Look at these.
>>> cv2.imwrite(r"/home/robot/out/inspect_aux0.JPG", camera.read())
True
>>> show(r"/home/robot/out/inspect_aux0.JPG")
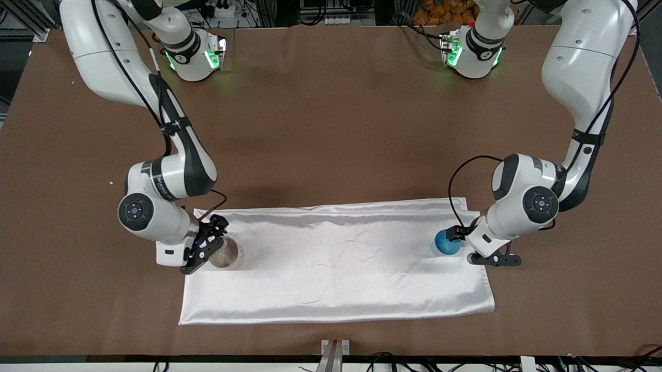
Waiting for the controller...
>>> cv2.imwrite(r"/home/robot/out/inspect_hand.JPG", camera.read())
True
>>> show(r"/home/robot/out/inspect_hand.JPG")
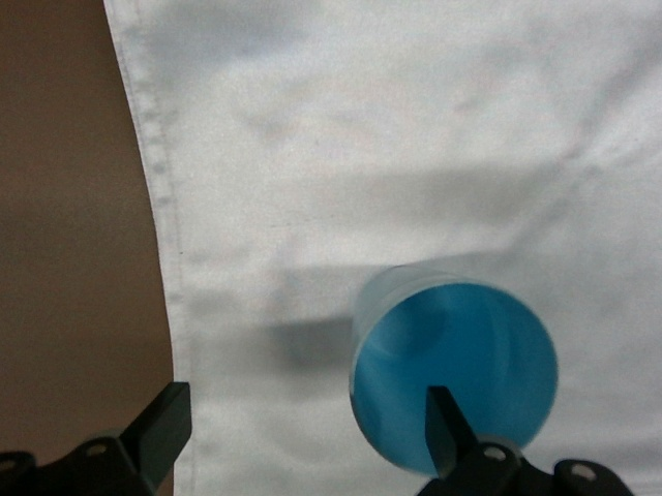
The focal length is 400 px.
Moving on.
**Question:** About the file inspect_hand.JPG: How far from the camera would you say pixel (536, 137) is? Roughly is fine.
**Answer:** Around 22 centimetres

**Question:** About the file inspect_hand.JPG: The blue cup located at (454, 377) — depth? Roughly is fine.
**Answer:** Around 20 centimetres

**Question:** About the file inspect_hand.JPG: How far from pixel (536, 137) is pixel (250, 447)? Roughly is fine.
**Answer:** Around 23 centimetres

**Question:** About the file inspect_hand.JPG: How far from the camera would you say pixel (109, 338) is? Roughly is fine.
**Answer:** Around 22 centimetres

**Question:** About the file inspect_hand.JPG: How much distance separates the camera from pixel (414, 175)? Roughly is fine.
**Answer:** Around 21 centimetres

